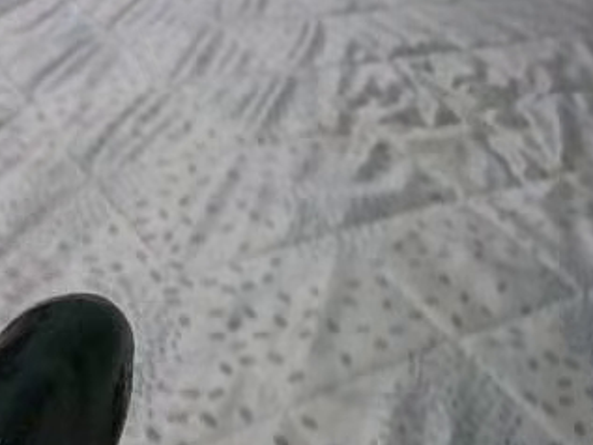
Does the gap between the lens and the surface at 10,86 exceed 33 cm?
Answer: Yes.
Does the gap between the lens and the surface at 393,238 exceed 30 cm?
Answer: Yes.
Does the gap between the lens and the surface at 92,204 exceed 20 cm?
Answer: Yes.
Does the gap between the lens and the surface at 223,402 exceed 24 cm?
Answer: Yes.
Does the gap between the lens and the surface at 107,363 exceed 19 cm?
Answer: No.
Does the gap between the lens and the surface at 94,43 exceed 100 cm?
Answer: No.
